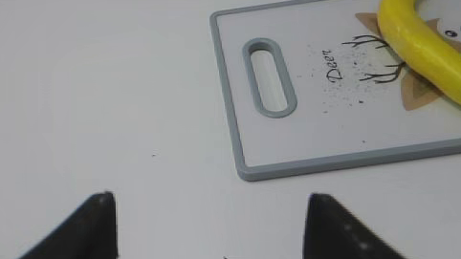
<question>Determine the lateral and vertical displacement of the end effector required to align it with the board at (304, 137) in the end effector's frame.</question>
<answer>right: 3.5in, down: 4.0in</answer>
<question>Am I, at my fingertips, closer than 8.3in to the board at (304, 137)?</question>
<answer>no</answer>
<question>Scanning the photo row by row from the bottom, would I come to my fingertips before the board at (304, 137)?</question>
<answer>yes</answer>
